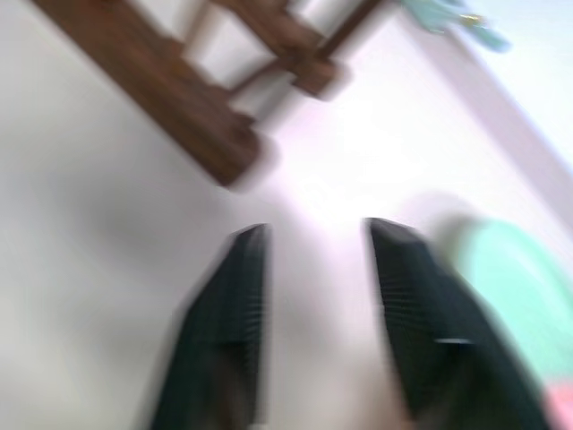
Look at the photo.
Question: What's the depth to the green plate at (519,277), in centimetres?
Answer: Estimated at 29.3 centimetres.

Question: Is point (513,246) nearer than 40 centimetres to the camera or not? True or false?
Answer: true

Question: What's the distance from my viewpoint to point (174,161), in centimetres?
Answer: It's roughly 15.3 centimetres from the lens.

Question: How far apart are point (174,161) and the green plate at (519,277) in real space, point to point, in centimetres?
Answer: They're about 29.3 centimetres apart.

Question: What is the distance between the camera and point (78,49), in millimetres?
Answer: Roughly 138 millimetres from the viewpoint.

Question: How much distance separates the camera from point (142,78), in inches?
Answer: The camera is 5.5 inches from point (142,78).

